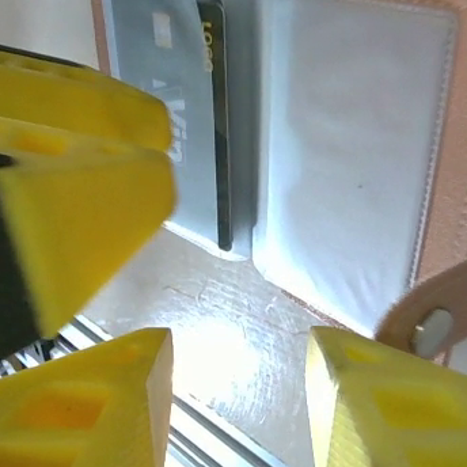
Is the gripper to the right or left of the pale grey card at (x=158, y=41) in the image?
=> right
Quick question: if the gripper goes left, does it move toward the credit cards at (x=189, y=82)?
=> Yes
